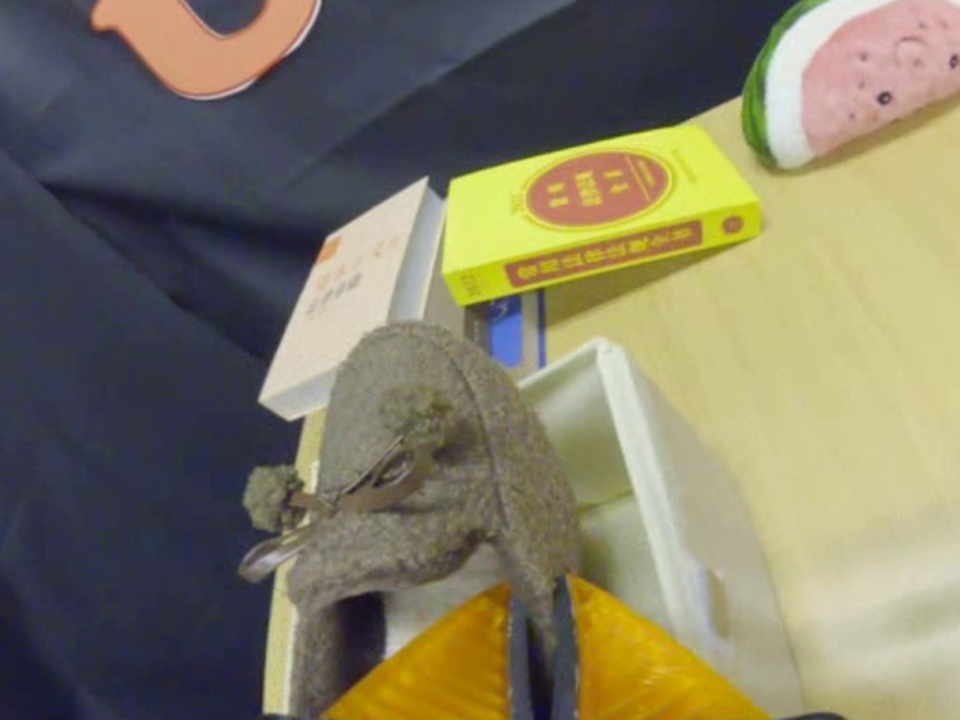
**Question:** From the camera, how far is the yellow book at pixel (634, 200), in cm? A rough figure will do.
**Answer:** 49cm.

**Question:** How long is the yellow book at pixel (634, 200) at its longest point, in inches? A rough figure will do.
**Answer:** 11in.

